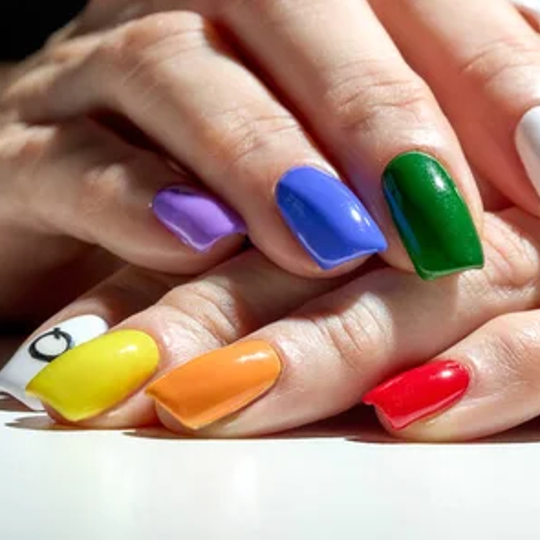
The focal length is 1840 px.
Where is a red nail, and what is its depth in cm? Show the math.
Position in the image: (420, 392)
Edge pixels: (367, 403), (467, 376)
Apparent size = √((467 − 367)² + (403 − 376)²) = 104 px
Real size ≈ 1.2 cm
Depth = focal length × real size / apparent size = 1840 × 1.2 / 104 = 21.2 cm
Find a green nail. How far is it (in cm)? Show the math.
Position in the image: (431, 216)
Edge pixels: (399, 156), (458, 270)
Apparent size = √((458 − 399)² + (270 − 156)²) = 128 px
Real size ≈ 1.5 cm
Depth = focal length × real size / apparent size = 1840 × 1.5 / 128 = 21.6 cm
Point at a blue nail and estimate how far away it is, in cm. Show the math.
Position in the image: (326, 216)
Edge pixels: (282, 176), (370, 253)
Apparent size = √((370 − 282)² + (253 − 176)²) = 117 px
Real size ≈ 1.3 cm
Depth = focal length × real size / apparent size = 1840 × 1.3 / 117 = 20.4 cm
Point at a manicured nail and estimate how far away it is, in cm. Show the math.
Position in the image: (218, 383)
Edge pixels: (162, 405), (279, 359)
Apparent size = √((279 − 162)² + (405 − 359)²) = 126 px
Real size ≈ 1.4 cm
Depth = focal length × real size / apparent size = 1840 × 1.4 / 126 = 20.4 cm
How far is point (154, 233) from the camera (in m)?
0.221
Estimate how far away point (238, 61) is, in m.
0.230
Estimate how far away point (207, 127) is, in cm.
22.0
